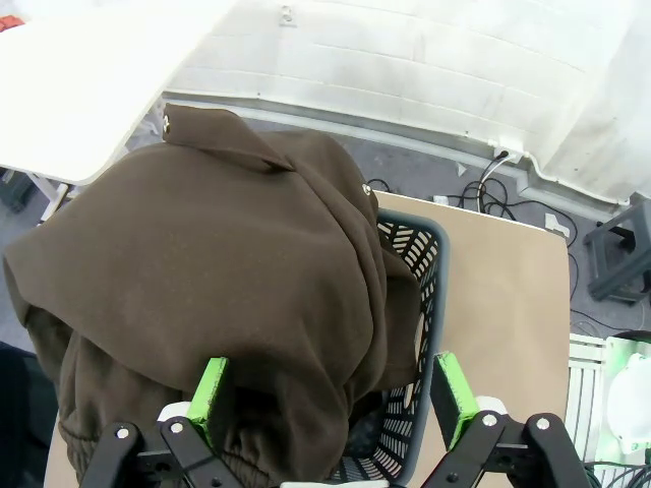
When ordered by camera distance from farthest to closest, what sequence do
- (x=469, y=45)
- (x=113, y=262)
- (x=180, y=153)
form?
(x=469, y=45), (x=180, y=153), (x=113, y=262)

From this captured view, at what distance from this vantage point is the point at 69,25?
0.754 m

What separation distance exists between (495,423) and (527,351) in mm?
348

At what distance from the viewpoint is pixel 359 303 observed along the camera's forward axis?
18.1 cm

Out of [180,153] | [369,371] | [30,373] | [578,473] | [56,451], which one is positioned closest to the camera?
[578,473]

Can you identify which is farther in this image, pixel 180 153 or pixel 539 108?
pixel 539 108

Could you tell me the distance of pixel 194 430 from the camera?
0.302 ft

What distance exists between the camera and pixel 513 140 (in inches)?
56.87

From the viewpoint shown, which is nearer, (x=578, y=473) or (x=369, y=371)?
(x=578, y=473)

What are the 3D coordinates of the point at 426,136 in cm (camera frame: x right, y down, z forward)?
(46.7, -50.0, 159.6)

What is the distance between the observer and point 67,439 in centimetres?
14.4

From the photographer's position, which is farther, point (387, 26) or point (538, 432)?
point (387, 26)

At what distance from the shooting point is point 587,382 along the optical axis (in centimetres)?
48.0

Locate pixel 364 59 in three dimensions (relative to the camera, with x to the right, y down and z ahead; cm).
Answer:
(16.0, -74.9, 134.6)

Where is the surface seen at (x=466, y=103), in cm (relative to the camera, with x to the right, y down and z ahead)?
(58.7, -59.2, 137.3)

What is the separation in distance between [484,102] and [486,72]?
148 millimetres

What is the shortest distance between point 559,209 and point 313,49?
1325 millimetres

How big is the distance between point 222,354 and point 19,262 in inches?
5.81

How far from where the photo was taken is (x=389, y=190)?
154.0 centimetres

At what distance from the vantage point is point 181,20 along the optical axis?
69.1 centimetres

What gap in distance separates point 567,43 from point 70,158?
1.473 meters

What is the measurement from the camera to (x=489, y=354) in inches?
14.76

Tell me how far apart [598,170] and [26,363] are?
6.540 ft
